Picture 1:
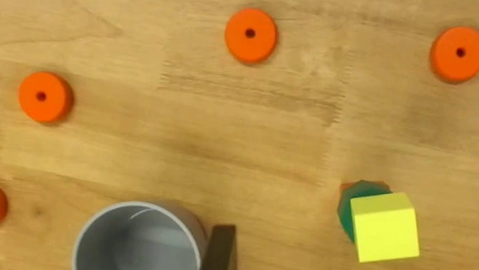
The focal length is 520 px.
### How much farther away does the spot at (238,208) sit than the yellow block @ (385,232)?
About 105 mm further away.

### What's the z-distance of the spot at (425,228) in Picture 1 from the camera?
That's 371 mm.

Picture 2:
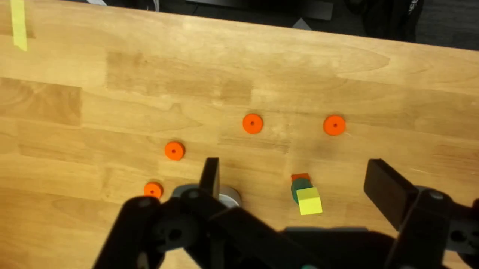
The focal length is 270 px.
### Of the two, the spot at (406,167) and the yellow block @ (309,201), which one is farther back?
The farther one is the spot at (406,167).

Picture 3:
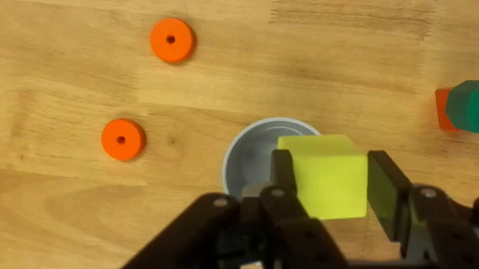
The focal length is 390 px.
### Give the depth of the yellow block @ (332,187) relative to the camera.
Close to 165 mm.

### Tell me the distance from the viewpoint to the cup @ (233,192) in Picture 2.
Roughly 516 mm from the viewpoint.

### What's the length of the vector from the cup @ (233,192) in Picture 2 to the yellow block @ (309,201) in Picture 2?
Looks like 148 mm.

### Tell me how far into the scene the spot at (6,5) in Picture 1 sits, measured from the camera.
Maybe 403 mm.

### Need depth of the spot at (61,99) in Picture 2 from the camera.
Roughly 520 mm.

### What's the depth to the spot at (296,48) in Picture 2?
The spot at (296,48) in Picture 2 sits about 473 mm away.

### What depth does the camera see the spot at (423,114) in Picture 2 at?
Around 486 mm.

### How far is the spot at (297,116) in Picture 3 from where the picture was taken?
I'd estimate 335 mm.

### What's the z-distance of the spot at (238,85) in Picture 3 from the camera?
It's 336 mm away.

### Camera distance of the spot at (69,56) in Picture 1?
Roughly 399 mm from the viewpoint.

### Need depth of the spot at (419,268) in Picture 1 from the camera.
Roughly 372 mm.

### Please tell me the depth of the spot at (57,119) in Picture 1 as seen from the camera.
Around 394 mm.

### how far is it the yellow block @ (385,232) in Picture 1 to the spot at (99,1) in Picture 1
Around 262 mm, point to point.

